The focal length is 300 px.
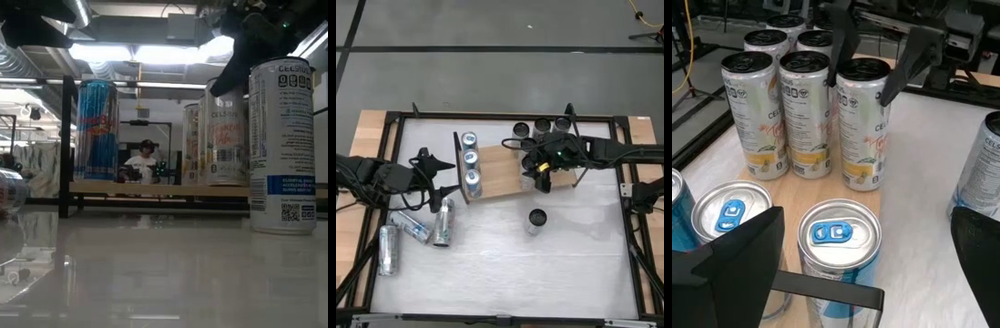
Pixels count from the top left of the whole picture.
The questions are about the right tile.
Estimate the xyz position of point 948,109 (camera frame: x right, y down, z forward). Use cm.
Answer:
(23.3, -11.2, 61.0)

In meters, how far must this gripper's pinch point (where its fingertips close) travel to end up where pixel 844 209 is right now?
0.082

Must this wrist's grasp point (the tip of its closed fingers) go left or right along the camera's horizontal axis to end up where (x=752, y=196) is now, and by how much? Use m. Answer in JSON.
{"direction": "left", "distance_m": 0.067}

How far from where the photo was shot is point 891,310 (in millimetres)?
313

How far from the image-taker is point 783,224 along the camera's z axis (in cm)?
10.4

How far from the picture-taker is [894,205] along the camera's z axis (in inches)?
16.57

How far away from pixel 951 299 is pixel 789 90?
11.29 inches

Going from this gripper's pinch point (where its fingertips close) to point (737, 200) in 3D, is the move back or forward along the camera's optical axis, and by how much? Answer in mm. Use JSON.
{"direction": "forward", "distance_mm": 87}

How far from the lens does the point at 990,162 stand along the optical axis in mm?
310

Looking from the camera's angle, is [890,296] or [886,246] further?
[886,246]

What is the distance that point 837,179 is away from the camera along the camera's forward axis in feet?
1.293

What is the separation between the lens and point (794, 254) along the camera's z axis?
31.2 centimetres

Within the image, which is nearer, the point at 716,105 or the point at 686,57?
the point at 716,105

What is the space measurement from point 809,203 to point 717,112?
195.5 cm

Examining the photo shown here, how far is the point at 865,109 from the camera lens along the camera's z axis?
0.989 ft

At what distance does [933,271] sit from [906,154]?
21.6cm

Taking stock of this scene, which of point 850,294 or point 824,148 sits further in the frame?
point 824,148

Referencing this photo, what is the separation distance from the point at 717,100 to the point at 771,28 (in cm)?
203.5

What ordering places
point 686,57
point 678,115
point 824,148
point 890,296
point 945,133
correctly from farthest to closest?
point 686,57 > point 678,115 > point 945,133 > point 824,148 > point 890,296

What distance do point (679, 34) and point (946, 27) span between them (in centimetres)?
271.5

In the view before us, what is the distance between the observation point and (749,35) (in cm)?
37.1

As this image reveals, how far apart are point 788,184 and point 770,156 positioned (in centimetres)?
4.6

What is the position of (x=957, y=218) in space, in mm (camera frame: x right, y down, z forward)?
(42, 19, 100)

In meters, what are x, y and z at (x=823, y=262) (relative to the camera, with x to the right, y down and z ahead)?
(-0.008, 0.056, 0.165)

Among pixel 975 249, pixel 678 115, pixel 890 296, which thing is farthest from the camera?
pixel 678 115

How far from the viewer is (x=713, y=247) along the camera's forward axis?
7.1 centimetres

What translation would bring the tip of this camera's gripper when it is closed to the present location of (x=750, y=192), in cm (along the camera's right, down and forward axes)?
(-7.0, -0.1, 9.1)
